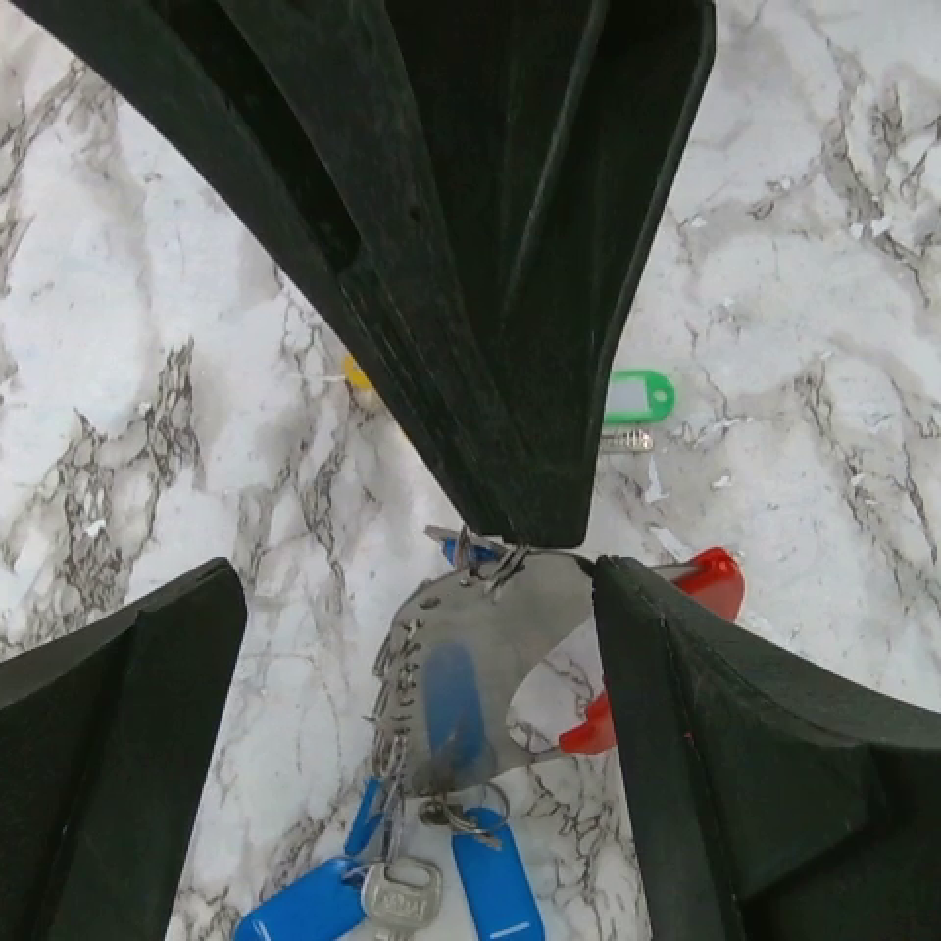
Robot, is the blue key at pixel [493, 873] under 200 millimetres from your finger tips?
Yes.
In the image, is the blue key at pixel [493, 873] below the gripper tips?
Yes.
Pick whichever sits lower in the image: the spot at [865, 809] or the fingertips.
The spot at [865, 809].
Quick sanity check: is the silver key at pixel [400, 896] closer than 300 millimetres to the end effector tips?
Yes.
